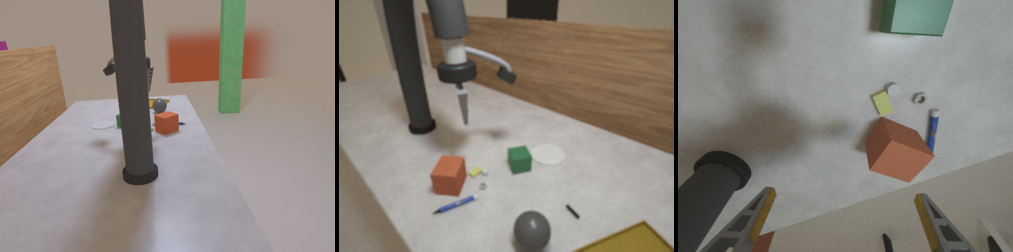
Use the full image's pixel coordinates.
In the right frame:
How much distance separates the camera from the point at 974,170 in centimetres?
128.3

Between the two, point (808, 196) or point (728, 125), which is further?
point (808, 196)

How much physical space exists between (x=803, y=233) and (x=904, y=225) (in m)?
1.13

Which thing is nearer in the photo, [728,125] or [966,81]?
[966,81]

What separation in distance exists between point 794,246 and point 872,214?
1.15 meters

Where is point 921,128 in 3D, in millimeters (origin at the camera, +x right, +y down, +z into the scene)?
(124, 4, 260)

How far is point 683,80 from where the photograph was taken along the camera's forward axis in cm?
21.6

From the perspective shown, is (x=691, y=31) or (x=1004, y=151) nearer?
(x=691, y=31)

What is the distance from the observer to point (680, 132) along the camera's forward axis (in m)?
0.26

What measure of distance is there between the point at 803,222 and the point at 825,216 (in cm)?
26.4

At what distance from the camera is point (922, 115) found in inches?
9.72

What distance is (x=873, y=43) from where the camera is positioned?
194mm

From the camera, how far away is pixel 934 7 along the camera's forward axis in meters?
0.14

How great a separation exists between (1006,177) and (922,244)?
128.9 centimetres

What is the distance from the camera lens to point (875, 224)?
5.615 ft

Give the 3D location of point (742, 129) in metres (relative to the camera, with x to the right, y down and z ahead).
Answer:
(-0.167, 0.005, 0.258)

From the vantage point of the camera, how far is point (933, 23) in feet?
0.46
